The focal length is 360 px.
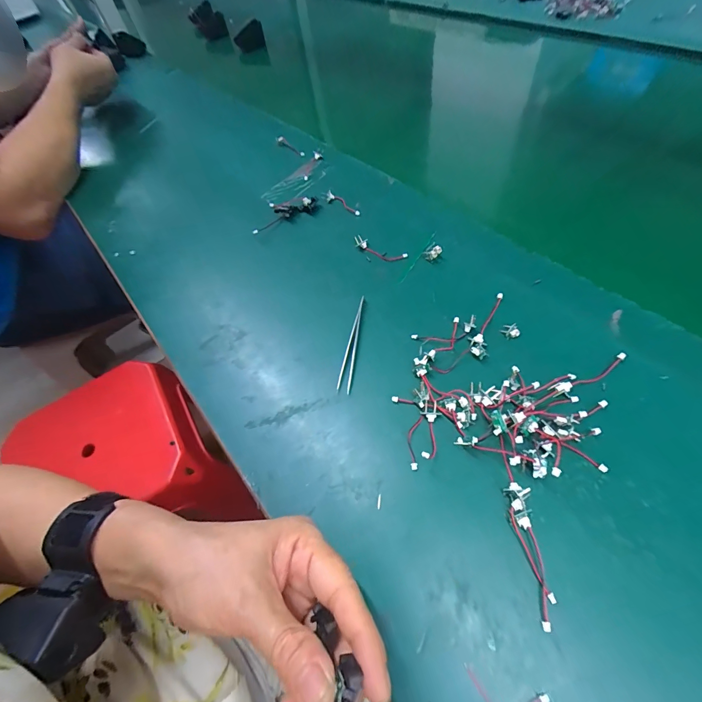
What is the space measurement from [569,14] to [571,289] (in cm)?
85.6

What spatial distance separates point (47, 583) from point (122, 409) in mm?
568

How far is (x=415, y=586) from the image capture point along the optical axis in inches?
9.06

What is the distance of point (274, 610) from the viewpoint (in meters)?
0.179

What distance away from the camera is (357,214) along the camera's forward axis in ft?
1.457

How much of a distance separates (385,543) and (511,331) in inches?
8.00

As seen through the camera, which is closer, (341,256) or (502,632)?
(502,632)

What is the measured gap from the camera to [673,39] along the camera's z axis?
71.0 cm

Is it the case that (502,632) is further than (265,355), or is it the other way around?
(265,355)

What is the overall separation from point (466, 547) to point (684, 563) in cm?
12.4

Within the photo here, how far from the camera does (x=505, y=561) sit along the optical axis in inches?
8.97

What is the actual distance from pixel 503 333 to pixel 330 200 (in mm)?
283

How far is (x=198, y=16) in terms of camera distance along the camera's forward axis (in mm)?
1344

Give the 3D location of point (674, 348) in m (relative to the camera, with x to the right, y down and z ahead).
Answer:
(0.265, -0.002, 0.294)

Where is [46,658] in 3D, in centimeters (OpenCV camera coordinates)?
(-16.0, 16.1, 18.8)

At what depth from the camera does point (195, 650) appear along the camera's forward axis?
0.286 meters

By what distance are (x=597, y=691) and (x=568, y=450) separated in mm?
131

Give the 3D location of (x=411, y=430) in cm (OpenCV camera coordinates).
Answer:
(4.8, 6.2, 28.1)

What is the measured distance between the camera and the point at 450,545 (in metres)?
0.239

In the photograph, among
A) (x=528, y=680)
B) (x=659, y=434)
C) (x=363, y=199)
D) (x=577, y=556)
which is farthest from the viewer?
(x=363, y=199)

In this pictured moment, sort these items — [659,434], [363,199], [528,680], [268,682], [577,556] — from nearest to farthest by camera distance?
1. [528,680]
2. [577,556]
3. [659,434]
4. [268,682]
5. [363,199]

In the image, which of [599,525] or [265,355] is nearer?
[599,525]

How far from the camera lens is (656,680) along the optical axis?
18.9 centimetres
